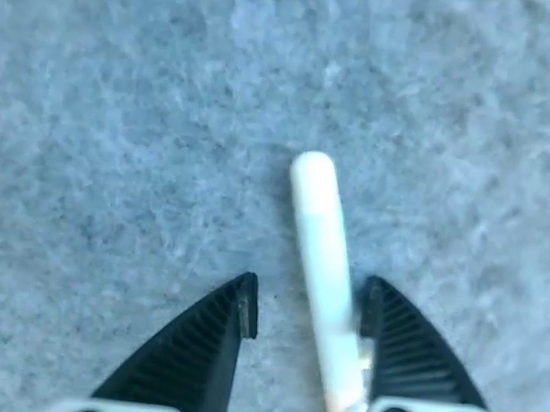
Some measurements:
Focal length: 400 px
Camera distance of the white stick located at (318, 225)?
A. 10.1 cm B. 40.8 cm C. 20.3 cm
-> A
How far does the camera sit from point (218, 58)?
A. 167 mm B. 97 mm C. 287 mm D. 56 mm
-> B
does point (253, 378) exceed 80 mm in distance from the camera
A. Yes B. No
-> A
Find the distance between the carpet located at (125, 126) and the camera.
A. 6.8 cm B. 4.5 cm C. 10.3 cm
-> C
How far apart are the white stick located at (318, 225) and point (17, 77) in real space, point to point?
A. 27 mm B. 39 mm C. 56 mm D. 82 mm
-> D
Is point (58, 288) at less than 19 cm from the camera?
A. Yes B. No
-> A
